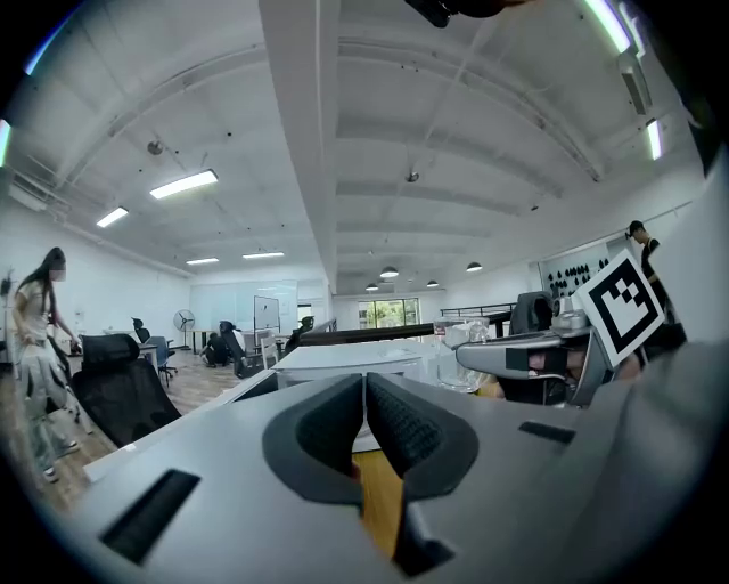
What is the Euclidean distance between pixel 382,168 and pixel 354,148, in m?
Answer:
About 0.746 metres apart.
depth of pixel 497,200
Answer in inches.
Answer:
It's about 156.7 inches away.
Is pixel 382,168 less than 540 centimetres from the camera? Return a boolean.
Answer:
true
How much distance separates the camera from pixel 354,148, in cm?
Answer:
It's about 258.6 centimetres away.
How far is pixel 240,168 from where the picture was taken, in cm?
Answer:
It's roughly 245.4 centimetres from the lens.
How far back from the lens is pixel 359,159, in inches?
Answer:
Approximately 111.8 inches.
